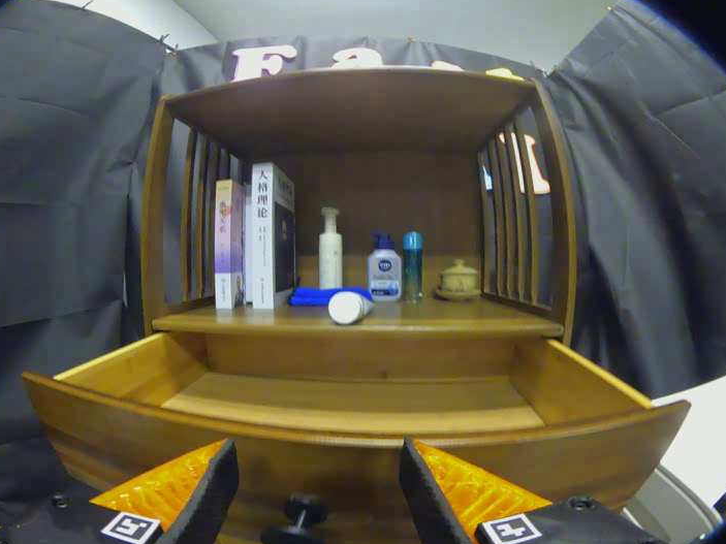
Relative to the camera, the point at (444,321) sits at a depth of 416 mm.
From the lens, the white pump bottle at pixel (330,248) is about 641 mm away.
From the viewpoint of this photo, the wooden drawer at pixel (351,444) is 134 mm away.
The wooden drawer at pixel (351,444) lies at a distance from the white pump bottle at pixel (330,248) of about 529 mm.
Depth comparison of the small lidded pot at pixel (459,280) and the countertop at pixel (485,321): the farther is the small lidded pot.
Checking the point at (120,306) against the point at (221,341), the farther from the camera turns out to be the point at (120,306).
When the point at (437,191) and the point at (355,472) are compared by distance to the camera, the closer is the point at (355,472).
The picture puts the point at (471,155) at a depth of 735 mm.
